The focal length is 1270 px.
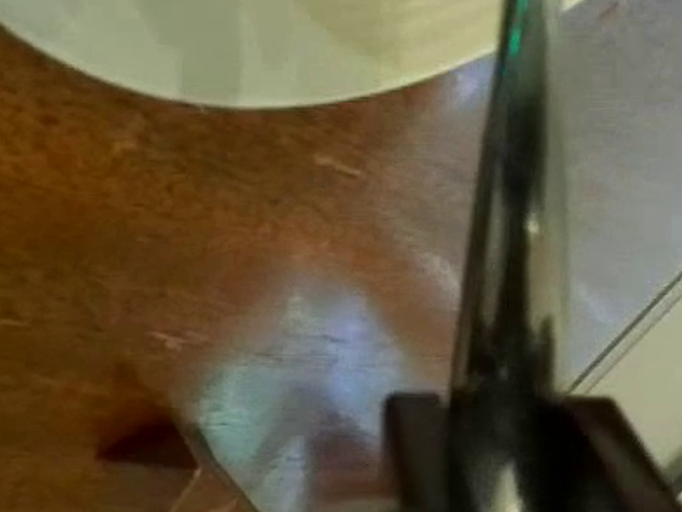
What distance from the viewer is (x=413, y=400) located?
163 millimetres

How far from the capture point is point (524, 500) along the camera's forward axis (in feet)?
0.540

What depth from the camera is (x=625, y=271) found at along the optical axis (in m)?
0.457

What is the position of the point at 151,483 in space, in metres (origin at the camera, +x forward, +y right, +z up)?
(0.323, -0.049, -0.059)

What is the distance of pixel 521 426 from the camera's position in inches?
6.46

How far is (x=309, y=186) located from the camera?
0.294 metres

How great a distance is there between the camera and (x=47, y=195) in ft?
0.785

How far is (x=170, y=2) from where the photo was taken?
184 mm

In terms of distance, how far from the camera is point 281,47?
0.675 ft

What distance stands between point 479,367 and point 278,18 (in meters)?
0.069

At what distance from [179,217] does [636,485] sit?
0.151 m

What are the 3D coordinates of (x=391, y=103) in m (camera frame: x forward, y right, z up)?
(0.289, 0.011, 0.034)

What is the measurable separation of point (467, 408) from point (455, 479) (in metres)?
0.024

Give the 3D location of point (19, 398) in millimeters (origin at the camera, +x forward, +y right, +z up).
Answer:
(283, -73, -32)

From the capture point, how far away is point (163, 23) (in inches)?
7.26

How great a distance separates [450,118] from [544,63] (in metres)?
0.149

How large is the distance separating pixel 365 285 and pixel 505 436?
0.184 meters

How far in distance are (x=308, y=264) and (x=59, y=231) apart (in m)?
0.085
